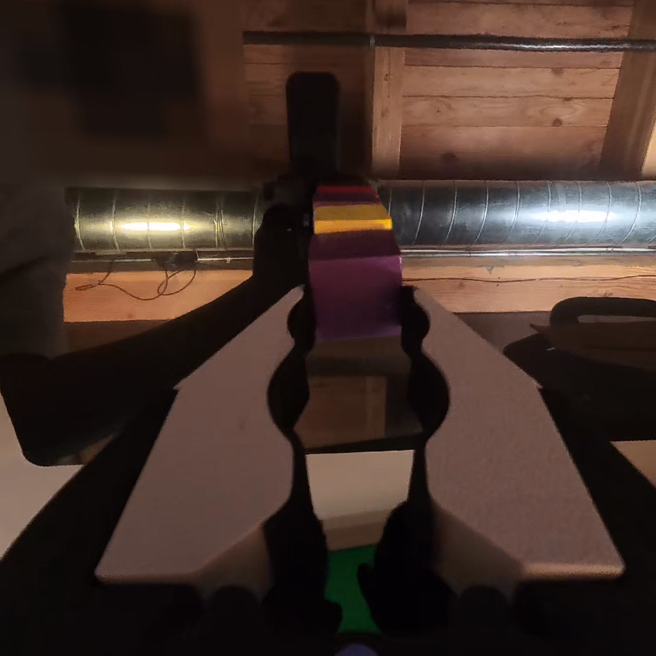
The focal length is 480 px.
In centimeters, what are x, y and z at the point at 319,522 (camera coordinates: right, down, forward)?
(-0.3, 12.4, 30.5)

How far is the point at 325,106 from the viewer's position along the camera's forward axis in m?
0.208

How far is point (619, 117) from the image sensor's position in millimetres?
210

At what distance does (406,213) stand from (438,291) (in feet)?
0.143

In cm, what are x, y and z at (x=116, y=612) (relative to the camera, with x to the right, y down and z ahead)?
(-2.5, 3.5, 6.0)

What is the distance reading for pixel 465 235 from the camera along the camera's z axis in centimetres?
23.1

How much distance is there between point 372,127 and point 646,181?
0.443 ft

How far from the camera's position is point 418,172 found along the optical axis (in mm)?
220

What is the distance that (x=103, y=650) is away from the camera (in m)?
0.056

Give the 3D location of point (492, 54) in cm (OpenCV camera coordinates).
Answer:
(7.0, -11.4, 20.0)

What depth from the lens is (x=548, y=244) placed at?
9.21 inches

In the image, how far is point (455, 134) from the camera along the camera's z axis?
0.213 meters

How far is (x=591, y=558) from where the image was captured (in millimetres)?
61

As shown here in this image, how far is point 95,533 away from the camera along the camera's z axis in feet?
0.229
